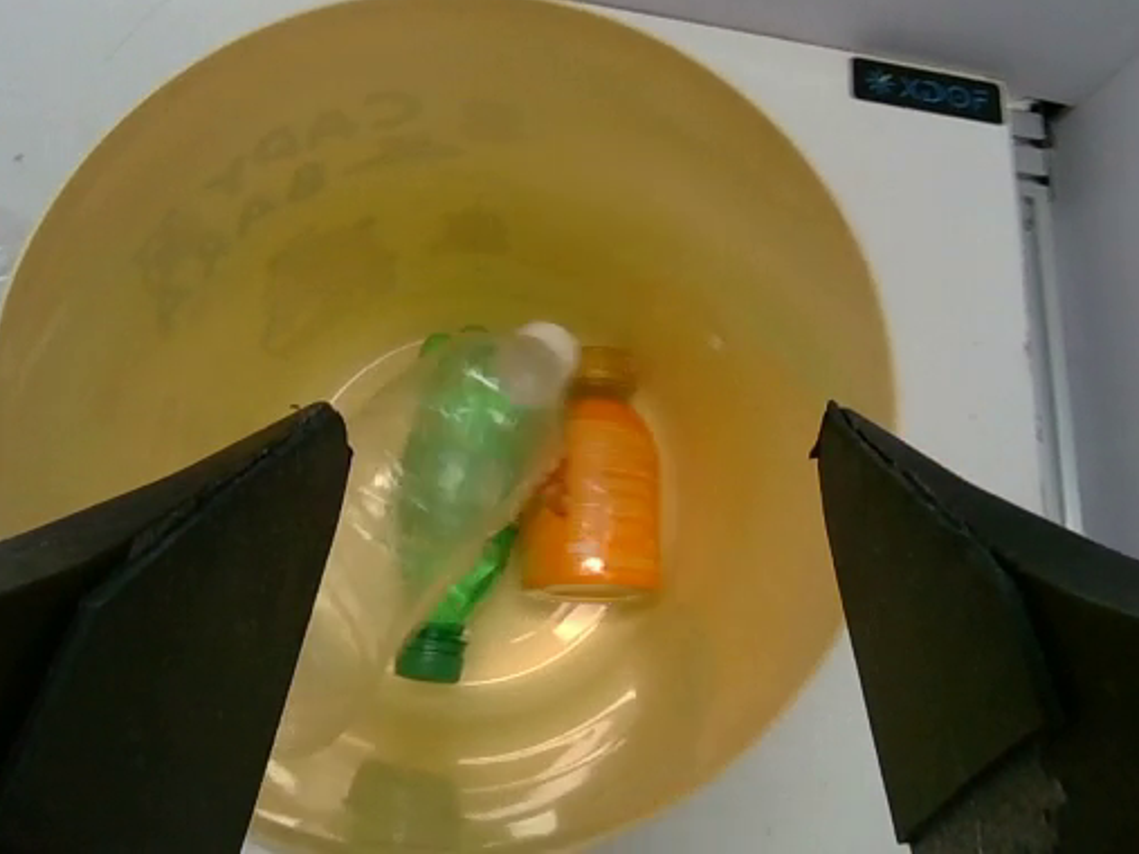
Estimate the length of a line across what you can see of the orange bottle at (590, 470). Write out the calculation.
Real size: about 11.9 cm
Opposite edges: (587, 599), (594, 347)
Apparent size = sqrt((594 - 587)^2 + (599 - 347)^2) = 252 px
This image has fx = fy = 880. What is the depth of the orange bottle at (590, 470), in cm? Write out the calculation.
Depth = focal length * real size / apparent size = 880 * 11.9 / 252 = 41.6 cm
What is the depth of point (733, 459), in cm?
36.0
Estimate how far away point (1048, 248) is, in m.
0.596
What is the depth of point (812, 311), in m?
0.273
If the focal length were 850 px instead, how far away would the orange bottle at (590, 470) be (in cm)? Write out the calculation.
Depth = focal length * real size / apparent size = 850 * 11.9 / 252 = 40.1 cm
